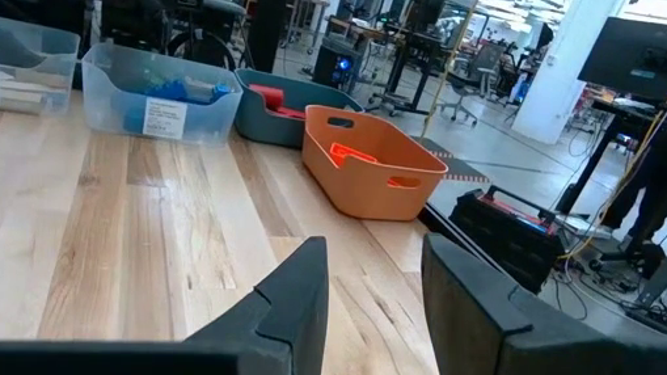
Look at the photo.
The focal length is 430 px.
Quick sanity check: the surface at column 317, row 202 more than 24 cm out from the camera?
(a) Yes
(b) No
a

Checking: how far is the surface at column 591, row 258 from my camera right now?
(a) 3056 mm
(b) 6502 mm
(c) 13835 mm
a

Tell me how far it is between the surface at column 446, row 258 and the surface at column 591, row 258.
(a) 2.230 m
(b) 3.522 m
b

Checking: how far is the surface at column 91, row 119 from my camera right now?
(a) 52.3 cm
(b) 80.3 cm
a

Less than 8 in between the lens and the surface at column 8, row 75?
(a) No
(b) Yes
a

